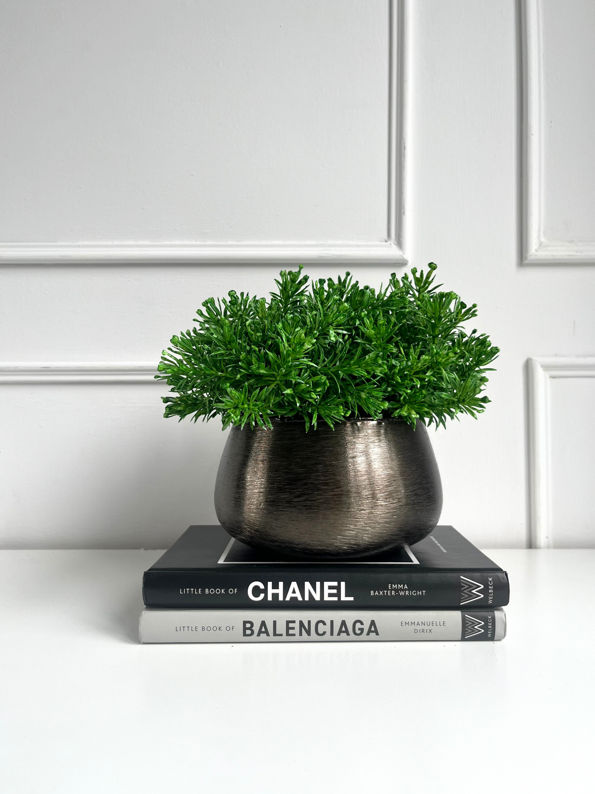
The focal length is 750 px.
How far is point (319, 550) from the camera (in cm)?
39.8
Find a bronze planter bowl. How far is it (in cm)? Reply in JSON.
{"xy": [329, 487], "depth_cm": 39.3}
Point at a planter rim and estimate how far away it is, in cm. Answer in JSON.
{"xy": [323, 424], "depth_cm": 40.1}
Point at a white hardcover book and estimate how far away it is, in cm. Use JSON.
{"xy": [323, 624], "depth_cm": 39.2}
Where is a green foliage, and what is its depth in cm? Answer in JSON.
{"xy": [330, 353], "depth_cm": 39.3}
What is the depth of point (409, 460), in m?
0.41
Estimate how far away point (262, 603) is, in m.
0.39
